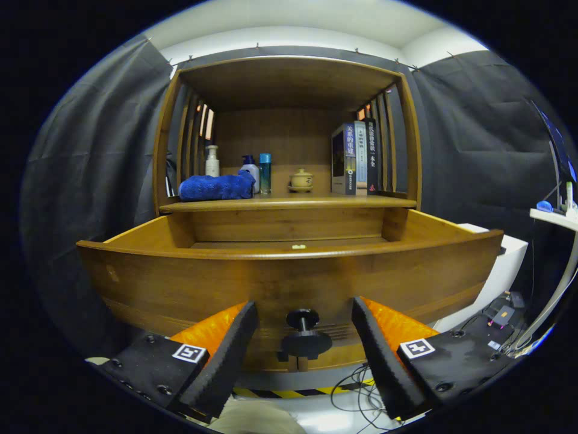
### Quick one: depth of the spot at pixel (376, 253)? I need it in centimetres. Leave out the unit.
14

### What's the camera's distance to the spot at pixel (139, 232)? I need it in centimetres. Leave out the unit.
24

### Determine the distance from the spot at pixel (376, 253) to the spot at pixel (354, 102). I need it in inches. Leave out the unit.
26

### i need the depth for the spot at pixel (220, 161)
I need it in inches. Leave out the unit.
27

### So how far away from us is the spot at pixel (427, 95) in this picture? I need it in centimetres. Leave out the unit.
85

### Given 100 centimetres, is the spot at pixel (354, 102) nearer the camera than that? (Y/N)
Y.

